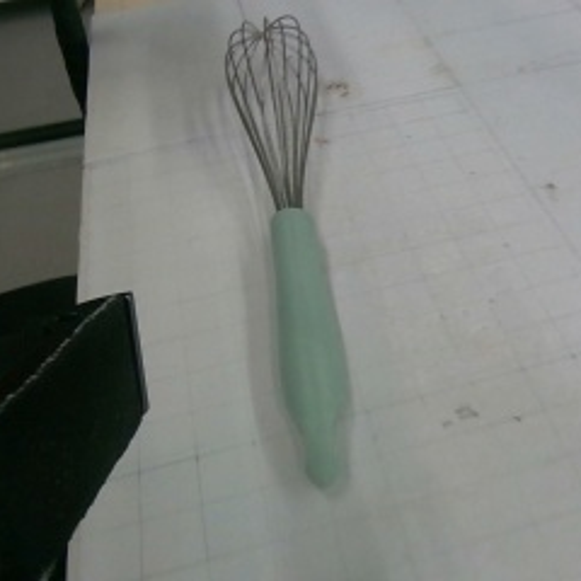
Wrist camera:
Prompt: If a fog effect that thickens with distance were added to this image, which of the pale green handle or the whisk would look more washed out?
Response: the whisk

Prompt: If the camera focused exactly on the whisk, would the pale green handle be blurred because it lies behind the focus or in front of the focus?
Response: in front of the focus

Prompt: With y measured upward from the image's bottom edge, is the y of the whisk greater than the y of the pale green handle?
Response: yes

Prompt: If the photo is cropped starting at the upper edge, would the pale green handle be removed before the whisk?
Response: no

